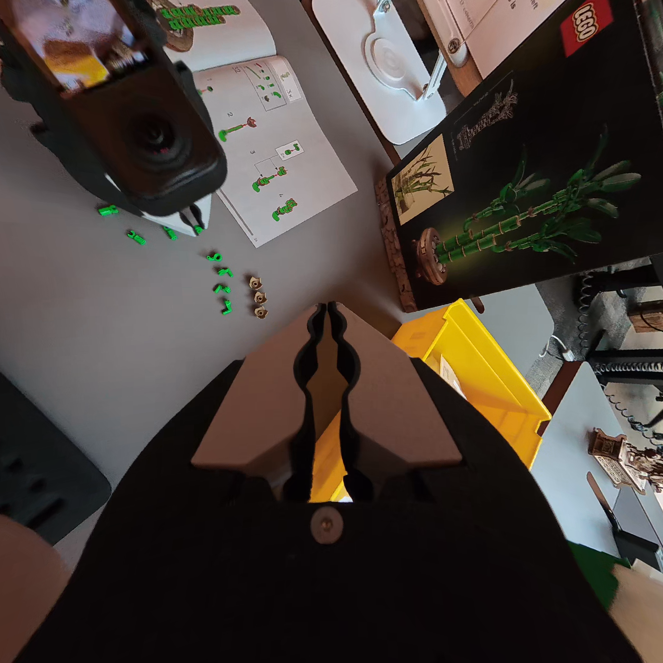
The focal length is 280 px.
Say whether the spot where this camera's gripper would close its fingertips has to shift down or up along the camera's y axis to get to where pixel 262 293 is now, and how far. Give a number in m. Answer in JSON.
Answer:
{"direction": "up", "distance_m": 0.030}

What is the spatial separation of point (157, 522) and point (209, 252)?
11.37 inches

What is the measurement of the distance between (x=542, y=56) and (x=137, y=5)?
274 mm

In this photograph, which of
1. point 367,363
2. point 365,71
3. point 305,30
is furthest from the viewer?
point 365,71

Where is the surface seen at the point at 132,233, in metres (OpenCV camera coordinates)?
(-0.191, -0.094, 0.266)

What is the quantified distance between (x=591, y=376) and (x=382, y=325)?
1.684 ft

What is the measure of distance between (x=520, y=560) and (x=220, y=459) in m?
0.06

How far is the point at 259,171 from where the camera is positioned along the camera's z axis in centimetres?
33.0

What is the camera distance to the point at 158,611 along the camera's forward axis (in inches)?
1.61

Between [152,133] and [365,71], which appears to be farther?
[365,71]

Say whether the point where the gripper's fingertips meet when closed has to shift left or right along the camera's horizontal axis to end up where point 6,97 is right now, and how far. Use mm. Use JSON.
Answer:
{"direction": "left", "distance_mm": 276}

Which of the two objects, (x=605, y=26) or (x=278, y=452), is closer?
(x=278, y=452)

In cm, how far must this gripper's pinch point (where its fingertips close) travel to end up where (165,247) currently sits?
22.0

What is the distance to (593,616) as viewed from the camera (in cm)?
4.3

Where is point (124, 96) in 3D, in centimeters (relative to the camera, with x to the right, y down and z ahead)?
(-7.5, -8.5, 10.1)

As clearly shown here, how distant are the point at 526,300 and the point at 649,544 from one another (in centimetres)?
49.4

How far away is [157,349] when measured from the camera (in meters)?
0.27

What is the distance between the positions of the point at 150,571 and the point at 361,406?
0.175ft

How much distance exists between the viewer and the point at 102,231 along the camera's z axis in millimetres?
259

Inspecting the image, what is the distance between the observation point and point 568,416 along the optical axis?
52.5 cm

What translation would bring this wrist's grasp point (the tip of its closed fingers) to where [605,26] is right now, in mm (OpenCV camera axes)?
(183, -188, 31)

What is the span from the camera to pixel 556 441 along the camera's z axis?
1.647ft

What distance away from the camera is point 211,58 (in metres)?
0.31

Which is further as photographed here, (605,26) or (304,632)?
(605,26)

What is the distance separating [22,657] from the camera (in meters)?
0.04

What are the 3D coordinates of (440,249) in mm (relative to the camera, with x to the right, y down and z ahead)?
(128, -97, 326)

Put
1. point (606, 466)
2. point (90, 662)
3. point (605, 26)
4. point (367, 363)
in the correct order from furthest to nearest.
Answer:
point (606, 466) > point (605, 26) > point (367, 363) > point (90, 662)
